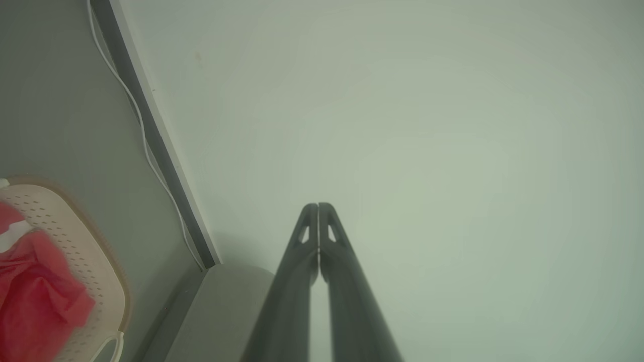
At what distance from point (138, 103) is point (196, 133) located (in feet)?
0.518

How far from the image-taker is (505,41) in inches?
20.45

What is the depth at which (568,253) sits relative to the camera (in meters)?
0.789

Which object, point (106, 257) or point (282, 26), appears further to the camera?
point (282, 26)

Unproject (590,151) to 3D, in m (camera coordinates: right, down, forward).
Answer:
(0.715, -0.104, 0.622)

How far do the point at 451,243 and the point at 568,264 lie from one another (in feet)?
1.437

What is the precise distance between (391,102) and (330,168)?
0.232 metres

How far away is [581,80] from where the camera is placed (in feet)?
1.794

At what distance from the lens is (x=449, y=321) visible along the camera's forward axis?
39.61 inches

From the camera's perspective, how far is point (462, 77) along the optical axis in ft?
1.837

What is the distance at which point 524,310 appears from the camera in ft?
3.070

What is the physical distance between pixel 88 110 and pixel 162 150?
0.658 feet

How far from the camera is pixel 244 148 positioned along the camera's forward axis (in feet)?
2.232

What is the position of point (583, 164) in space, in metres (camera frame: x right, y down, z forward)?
(0.709, -0.072, 0.639)

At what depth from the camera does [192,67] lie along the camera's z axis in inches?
22.68

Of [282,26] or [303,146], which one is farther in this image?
[303,146]

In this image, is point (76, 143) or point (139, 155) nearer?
point (76, 143)
